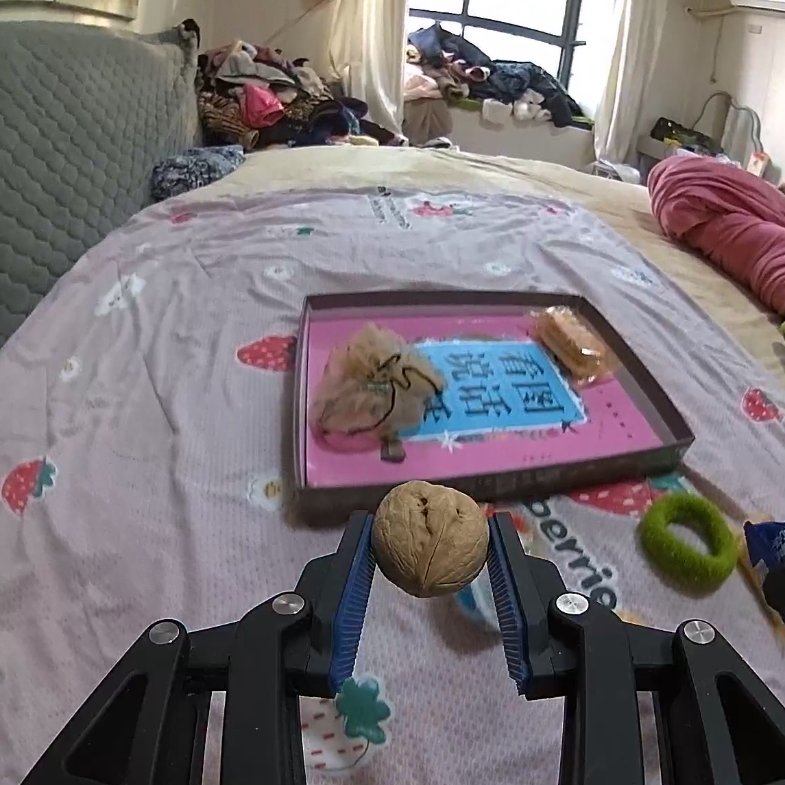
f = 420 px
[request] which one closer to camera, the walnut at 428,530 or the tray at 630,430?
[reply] the walnut
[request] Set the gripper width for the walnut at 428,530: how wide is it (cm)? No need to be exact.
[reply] 3 centimetres
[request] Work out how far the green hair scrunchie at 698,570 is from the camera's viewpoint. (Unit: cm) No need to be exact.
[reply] 21 centimetres
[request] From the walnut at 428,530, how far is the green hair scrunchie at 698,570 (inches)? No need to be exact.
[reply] 8 inches
